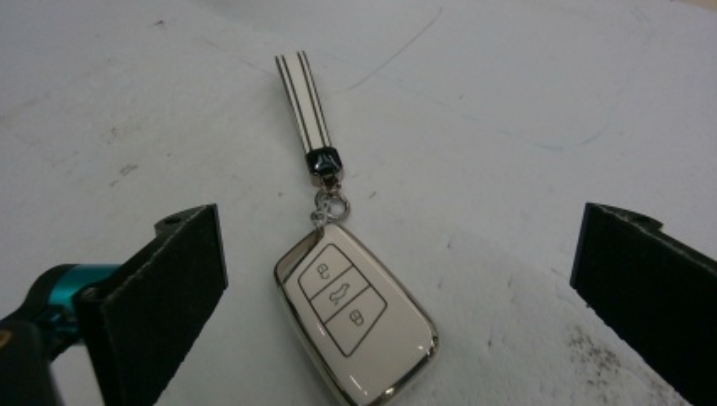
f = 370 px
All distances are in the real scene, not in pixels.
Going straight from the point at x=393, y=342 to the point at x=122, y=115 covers 7.8 inches.
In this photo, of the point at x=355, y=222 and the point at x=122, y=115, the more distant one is the point at x=122, y=115.
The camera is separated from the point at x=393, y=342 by 4.8 inches.
